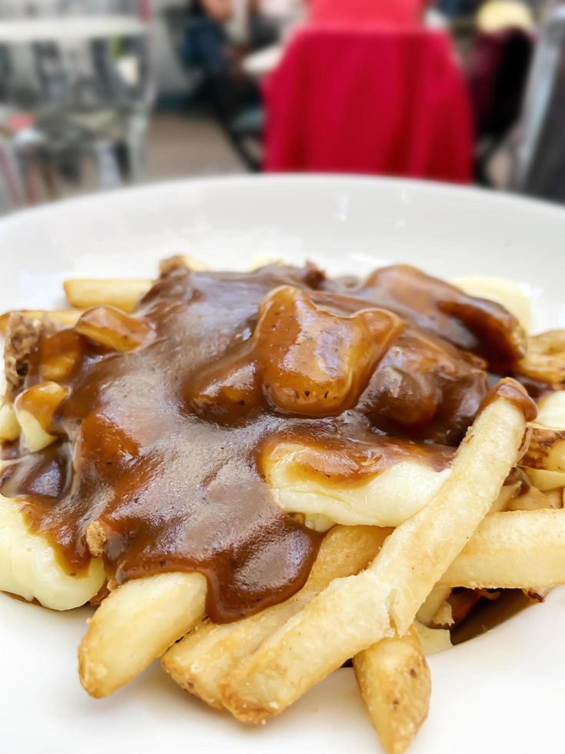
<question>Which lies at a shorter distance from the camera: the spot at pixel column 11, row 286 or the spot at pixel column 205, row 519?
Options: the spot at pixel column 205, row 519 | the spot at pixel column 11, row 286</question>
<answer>the spot at pixel column 205, row 519</answer>
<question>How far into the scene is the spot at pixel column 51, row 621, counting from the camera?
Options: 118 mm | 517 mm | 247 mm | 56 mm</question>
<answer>247 mm</answer>
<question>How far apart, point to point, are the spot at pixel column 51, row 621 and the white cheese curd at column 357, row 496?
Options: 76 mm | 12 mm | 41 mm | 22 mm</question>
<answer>76 mm</answer>
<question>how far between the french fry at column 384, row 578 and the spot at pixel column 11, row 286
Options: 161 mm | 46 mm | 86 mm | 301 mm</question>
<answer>161 mm</answer>
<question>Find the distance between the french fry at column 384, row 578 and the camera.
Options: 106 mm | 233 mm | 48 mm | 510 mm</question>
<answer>233 mm</answer>
